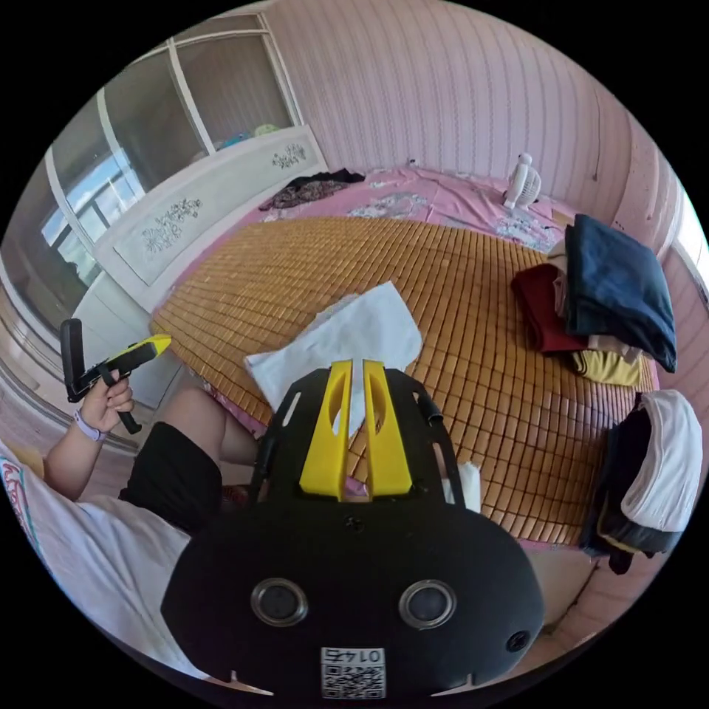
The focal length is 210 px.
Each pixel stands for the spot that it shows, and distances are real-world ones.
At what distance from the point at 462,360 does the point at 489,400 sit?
0.319ft

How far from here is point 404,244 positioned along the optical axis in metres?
0.629

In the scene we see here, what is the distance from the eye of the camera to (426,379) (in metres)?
0.387

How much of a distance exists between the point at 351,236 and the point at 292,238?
27.9 cm

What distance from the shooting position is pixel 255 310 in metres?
0.586

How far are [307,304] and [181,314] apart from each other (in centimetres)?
64.1

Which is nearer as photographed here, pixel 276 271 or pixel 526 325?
pixel 526 325

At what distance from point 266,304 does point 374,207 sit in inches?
28.55

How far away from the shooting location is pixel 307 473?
0.061m

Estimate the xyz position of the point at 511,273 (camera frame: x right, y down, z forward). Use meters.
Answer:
(0.487, -0.267, 0.490)

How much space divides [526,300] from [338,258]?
1.891 feet

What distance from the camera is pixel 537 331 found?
0.331m

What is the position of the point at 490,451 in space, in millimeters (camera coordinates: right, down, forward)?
(243, 161, 296)

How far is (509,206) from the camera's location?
2.296 feet

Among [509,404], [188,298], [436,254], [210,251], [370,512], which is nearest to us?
[370,512]

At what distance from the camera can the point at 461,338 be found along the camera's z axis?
41.5 centimetres

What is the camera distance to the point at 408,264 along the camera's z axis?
0.569 metres

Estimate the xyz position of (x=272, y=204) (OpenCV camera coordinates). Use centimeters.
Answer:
(-57.6, -111.3, 115.4)

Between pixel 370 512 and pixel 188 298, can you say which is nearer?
pixel 370 512

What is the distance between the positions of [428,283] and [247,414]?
1.860ft

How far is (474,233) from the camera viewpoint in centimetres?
61.9

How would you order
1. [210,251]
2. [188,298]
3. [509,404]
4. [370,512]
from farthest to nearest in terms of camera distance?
[210,251]
[188,298]
[509,404]
[370,512]

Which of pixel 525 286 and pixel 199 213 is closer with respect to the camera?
pixel 525 286
